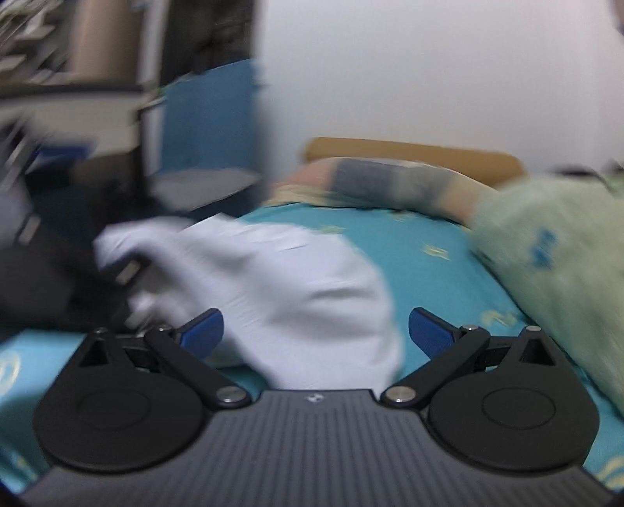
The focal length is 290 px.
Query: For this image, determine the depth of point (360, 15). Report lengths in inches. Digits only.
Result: 34.3
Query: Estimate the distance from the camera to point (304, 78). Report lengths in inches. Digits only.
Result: 41.3
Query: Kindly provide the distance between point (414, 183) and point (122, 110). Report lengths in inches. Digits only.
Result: 31.3
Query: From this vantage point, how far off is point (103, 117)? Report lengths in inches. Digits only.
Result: 21.4
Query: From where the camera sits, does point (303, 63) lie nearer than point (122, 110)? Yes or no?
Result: No.
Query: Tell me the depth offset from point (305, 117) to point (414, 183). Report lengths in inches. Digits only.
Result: -18.0
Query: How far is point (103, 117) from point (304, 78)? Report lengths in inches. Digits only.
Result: 31.3
